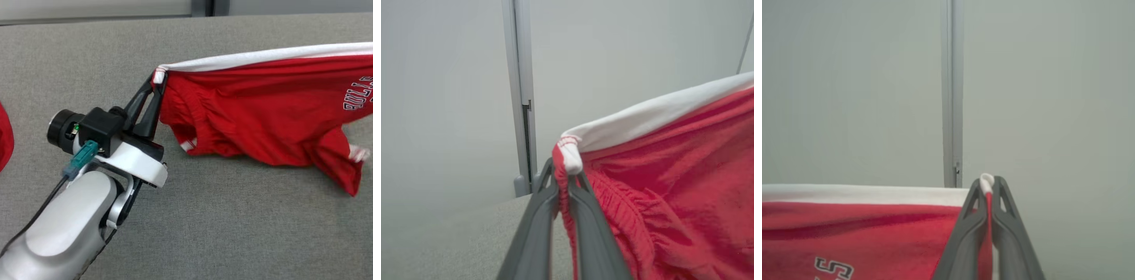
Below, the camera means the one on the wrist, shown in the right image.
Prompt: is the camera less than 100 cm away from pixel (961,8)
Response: yes

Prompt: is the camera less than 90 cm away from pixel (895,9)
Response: yes

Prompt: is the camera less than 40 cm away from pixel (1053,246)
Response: no

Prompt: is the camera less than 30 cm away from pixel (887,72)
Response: no

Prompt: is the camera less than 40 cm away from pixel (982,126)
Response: no

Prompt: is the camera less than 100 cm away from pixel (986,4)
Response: yes

